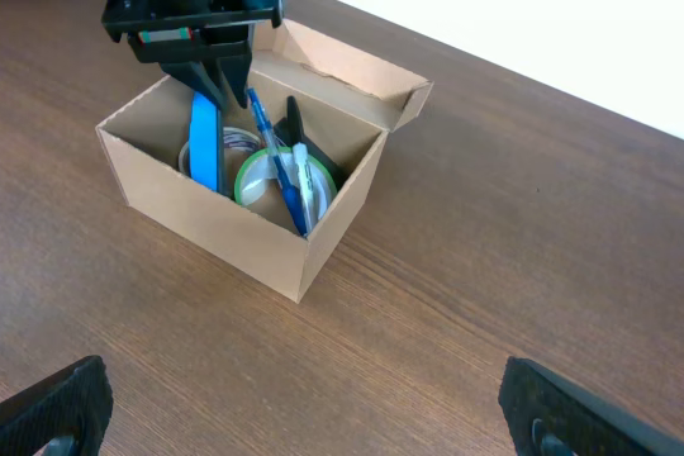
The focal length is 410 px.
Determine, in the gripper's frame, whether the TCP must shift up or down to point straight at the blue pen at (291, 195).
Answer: down
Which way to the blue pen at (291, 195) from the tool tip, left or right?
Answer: left
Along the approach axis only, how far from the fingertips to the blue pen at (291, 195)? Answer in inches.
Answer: about 10 inches
